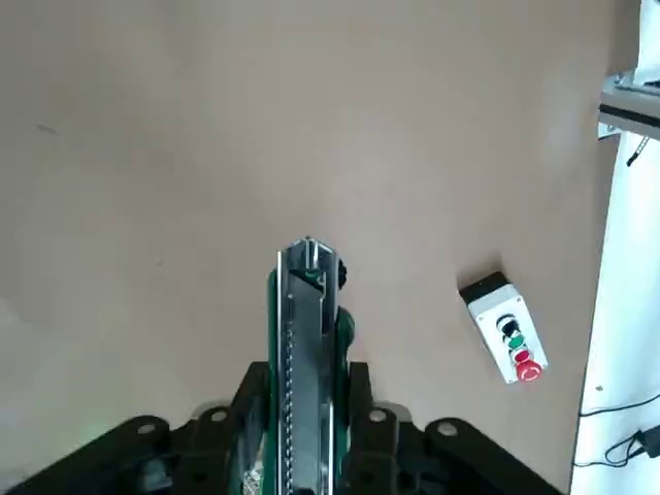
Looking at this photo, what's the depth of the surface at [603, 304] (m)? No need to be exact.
The camera is 0.67 metres from the surface at [603, 304].

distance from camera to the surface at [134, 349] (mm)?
That's 601 millimetres.

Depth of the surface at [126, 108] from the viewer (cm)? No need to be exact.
It's roughly 44 centimetres from the lens.

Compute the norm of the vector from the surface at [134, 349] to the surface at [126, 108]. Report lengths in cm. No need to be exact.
Close to 35 centimetres.

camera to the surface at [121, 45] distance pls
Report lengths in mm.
That's 410 millimetres.

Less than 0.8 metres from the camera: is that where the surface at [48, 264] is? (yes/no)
yes

